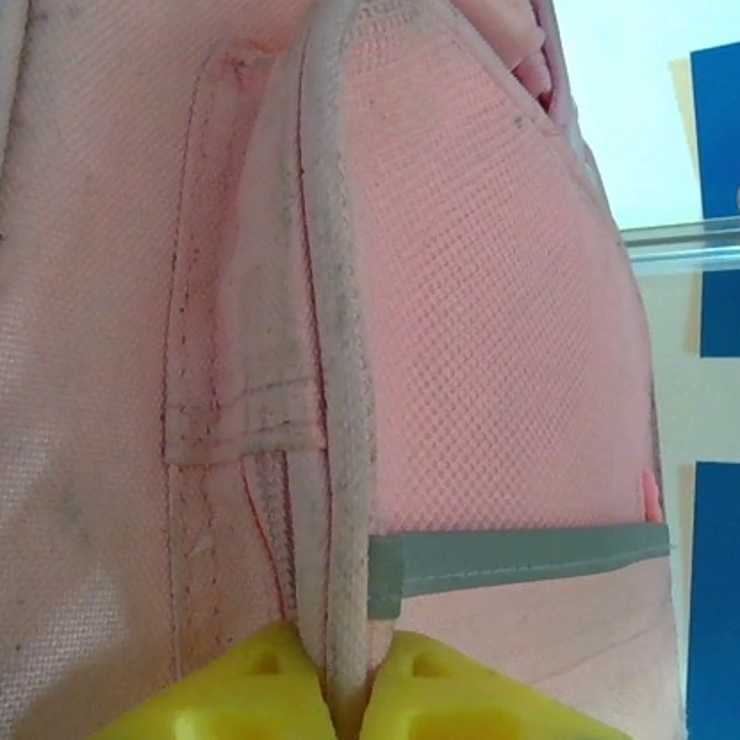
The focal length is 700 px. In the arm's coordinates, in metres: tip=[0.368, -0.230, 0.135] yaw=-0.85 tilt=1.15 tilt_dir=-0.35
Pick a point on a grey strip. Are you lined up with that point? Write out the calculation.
Grey strip: at (425, 562)
Where the gripper would land if it went straight down: (214, 647)
Gap right in the picture ≈ 0.010 m
Gap up in the picture ≈ 0.013 m
Picture right, in the arm's axes = (cos(yaw), sin(yaw)) = (cos(-0.85), sin(-0.85)) = (0.660, -0.751)
Picture up, in the arm's axes = (-sin(yaw), cos(yaw)) = (0.751, 0.660)
Move = gap right × picture right + gap up × picture up = 0.010 × (0.660, -0.751) + 0.013 × (0.751, 0.660) = (0.016, 0.001) m
Goal = tip + move = (0.368, -0.230) + (0.016, 0.001) = (0.384, -0.229) m
Length of the move = √(0.016² + 0.001²) = 0.016 m
Lined up (within 0.02 m)? 0.016 < 0.02, so yes
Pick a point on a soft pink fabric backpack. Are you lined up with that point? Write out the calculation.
Soft pink fabric backpack: at (252, 330)
Where the gripper would land if it went straight down: (214, 647)
Gap right in the picture ≈ -0.008 m, ignoring height (the point only appears right of the landing spot because of the viewpoint)
Gap up in the picture ≈ 0.046 m
Picture right, in the arm's axes = (cos(yaw), sin(yaw)) = (cos(-0.85), sin(-0.85)) = (0.660, -0.751)
Picture up, in the arm's axes = (-sin(yaw), cos(yaw)) = (0.751, 0.660)
Move = gap right × picture right + gap up × picture up = -0.008 × (0.660, -0.751) + 0.046 × (0.751, 0.660) = (0.029, 0.036) m
Goal = tip + move = (0.368, -0.230) + (0.029, 0.036) = (0.397, -0.194) m
Length of the move = √(0.029² + 0.036²) = 0.046 m
Lined up (within 0.02 m)? 0.046 ≥ 0.02, so no
